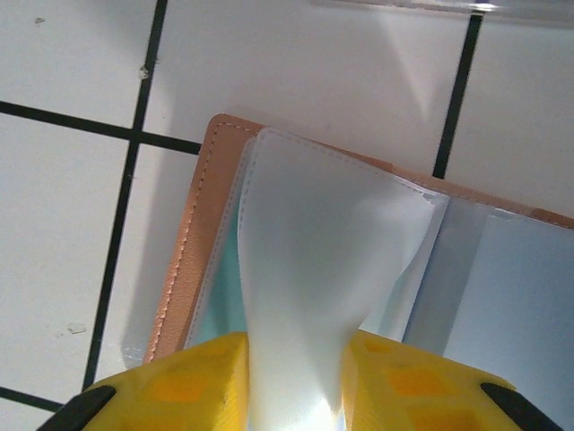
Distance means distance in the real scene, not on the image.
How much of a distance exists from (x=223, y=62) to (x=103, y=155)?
5.2 cm

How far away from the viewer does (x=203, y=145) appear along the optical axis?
0.114m

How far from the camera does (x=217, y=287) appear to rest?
0.367 feet

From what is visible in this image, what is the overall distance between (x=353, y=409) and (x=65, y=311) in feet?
0.343

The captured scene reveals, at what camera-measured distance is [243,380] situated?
0.083m

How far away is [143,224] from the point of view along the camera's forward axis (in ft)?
0.393

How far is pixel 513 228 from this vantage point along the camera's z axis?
104 mm

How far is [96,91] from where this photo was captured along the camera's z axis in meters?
0.119

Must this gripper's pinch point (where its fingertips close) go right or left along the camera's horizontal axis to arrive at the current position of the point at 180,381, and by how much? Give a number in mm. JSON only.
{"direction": "left", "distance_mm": 24}

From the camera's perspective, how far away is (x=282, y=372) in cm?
9.7

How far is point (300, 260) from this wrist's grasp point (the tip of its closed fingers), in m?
0.024

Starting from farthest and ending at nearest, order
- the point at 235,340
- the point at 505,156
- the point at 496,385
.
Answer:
the point at 505,156, the point at 235,340, the point at 496,385

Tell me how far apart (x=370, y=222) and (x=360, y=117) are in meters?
0.036

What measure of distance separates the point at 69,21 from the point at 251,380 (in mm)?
130

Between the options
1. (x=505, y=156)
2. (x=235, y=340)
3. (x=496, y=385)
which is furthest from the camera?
(x=505, y=156)

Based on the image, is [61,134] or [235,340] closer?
[235,340]

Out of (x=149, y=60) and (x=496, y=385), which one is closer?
(x=496, y=385)

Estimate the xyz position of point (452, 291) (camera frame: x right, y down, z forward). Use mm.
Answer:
(50, 22, 105)

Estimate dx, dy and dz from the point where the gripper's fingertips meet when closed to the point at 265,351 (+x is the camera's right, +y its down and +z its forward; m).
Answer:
(-0.008, 0.002, 0.005)

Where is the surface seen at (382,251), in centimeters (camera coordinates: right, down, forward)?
(2.7, 0.9, 10.0)

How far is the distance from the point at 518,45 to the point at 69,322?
6.83 inches

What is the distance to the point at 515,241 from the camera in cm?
10.4

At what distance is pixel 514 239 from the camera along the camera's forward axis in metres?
0.104

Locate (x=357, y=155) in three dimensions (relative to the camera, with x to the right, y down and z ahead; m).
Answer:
(0.022, -0.020, 0.113)

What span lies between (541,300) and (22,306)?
171 mm

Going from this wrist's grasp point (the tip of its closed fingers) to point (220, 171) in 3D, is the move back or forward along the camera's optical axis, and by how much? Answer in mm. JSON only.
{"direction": "forward", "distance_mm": 19}

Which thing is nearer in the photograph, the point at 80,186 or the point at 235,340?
the point at 235,340
